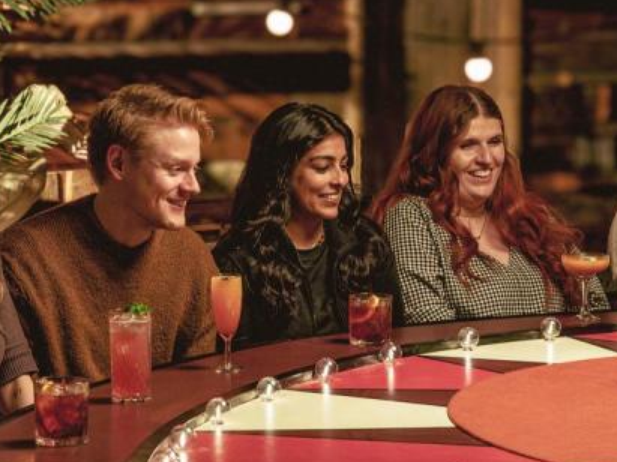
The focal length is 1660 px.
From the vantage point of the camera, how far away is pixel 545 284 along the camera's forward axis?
4.29 meters

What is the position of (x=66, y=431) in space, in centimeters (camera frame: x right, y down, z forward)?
(-37, 30, 251)

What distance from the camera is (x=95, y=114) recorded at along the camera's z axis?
3572 millimetres

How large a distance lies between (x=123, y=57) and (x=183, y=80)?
299 mm

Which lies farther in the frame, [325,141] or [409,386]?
[325,141]

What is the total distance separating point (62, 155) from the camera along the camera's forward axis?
5.64 metres

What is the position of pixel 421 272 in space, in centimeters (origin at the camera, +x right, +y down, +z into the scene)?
(28, 10, 419)

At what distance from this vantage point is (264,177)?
13.4 feet

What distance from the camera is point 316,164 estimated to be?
4019 millimetres

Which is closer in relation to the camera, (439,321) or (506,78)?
(439,321)

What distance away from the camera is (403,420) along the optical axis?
268 cm

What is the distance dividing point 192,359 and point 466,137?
4.01 ft

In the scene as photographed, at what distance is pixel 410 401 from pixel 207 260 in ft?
3.21

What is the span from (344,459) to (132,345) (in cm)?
57

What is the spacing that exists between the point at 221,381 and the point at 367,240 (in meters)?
1.24

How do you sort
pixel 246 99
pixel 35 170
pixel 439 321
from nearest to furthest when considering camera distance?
pixel 439 321 < pixel 35 170 < pixel 246 99

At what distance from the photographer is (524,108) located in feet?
24.5

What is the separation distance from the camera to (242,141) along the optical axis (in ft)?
21.7

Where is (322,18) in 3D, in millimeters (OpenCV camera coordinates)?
(55, -869, 6816)

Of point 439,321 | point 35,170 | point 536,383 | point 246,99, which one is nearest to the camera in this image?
point 536,383

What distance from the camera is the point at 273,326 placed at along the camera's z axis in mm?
3949

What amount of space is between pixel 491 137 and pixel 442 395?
4.77 ft

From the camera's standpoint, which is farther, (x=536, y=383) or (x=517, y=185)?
(x=517, y=185)
